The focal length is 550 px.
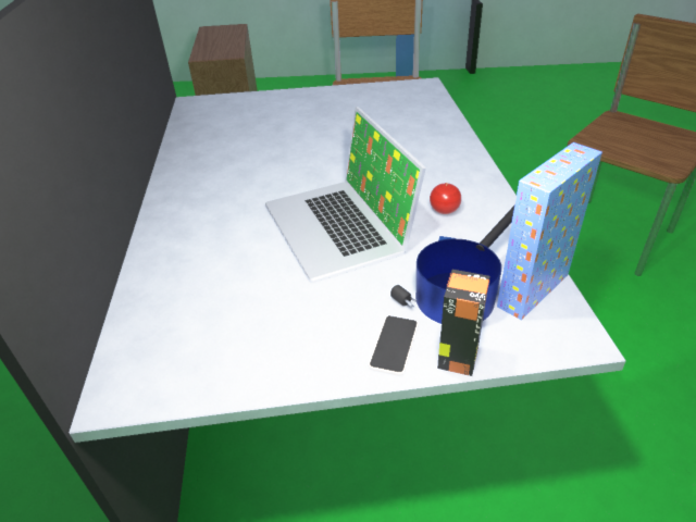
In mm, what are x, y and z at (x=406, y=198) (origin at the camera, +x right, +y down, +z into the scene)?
(131, -140, 1217)

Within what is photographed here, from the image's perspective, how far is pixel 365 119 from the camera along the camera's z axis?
134.7 cm

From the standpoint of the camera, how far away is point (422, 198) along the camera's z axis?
145.0 cm

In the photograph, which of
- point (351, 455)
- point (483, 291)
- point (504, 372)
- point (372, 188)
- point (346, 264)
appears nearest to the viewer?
point (483, 291)

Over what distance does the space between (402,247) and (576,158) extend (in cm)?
43.0

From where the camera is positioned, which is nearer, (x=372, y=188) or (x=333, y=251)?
(x=333, y=251)

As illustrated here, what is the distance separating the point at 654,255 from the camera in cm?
227.2

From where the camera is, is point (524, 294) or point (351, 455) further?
point (351, 455)

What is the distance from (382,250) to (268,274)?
0.872 feet

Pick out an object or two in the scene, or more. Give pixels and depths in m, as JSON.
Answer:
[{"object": "phone", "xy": [394, 345], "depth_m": 1.043}, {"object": "box", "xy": [546, 227], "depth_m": 0.959}, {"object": "plug", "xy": [401, 296], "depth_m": 1.118}, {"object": "laptop", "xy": [355, 208], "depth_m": 1.406}]

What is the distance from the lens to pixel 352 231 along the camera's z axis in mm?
1327

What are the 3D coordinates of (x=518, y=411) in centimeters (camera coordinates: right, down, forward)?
(53.8, 47.5, 171.0)

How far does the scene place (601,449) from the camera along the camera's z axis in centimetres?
159.4

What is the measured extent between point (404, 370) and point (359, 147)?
2.094 feet

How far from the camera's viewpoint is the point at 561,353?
101.8 centimetres

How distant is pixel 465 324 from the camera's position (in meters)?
0.91

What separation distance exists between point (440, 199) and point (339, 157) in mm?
425

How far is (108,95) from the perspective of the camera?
4.298ft
